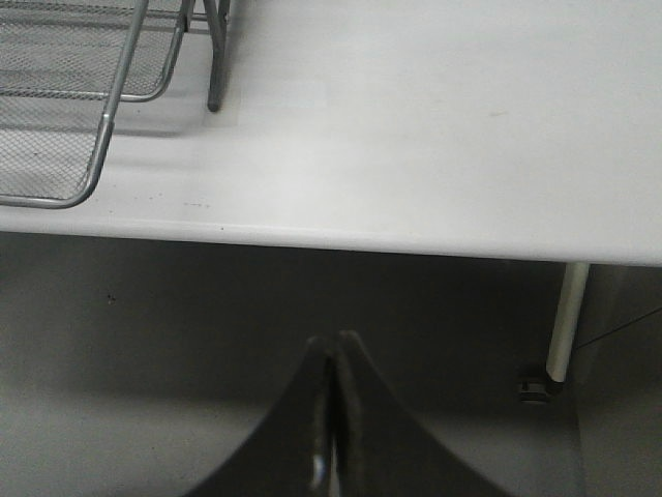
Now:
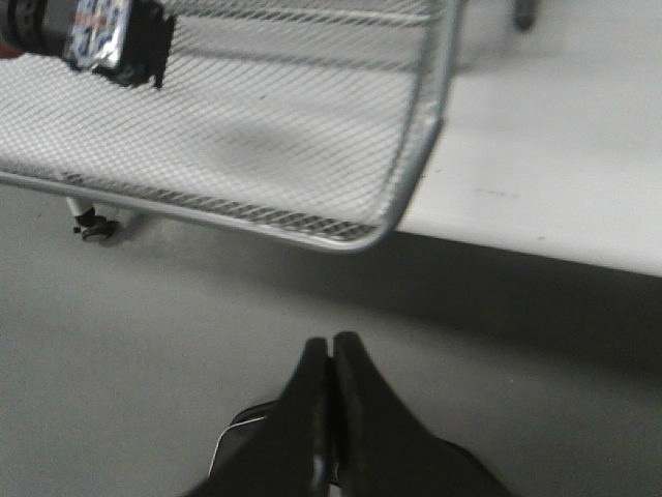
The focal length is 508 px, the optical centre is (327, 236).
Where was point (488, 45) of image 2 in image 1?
[193, 120]
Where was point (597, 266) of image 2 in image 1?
[256, 246]
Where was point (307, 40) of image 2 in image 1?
[69, 114]
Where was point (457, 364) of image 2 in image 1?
hidden
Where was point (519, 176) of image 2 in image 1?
[210, 195]
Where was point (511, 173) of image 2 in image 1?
[205, 194]
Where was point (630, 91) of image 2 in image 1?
[272, 147]
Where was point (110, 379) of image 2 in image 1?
out of view
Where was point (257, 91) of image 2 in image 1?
[26, 146]
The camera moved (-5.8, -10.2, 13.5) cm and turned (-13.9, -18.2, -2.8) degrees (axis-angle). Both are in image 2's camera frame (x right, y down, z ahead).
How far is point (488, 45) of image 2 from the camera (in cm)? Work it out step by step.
Match in image 1: (193, 120)
Lens distortion: small
With the camera's turn undone = (193, 120) rotated by (13.9, 18.2, 2.8) degrees = (363, -18)
Disparity in x = 363 − 488 = -125 px
Pixels from centre = 363 − 327 = 36 px
Depth = (focal length × move right − pixels from centre × move ahead) ÷ disparity = (508 × (-5.8) − 36 × 13.5) ÷ (-125) = (-2946.4 − 486) ÷ (-125) = -3432.4 ÷ (-125) = 27.5 cm
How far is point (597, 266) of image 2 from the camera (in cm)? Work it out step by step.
Match in image 1: (256, 246)
Lens distortion: small
With the camera's turn undone = (256, 246) rotated by (13.9, 18.2, 2.8) degrees = (423, 120)
Disparity in x = 423 − 597 = -174 px
Pixels from centre = 423 − 327 = 96 px
Depth = (focal length × move right − pixels from centre × move ahead) ÷ disparity = (508 × (-5.8) − 96 × 13.5) ÷ (-174) = (-2946.4 − 1296) ÷ (-174) = -4242.4 ÷ (-174) = 24.4 cm
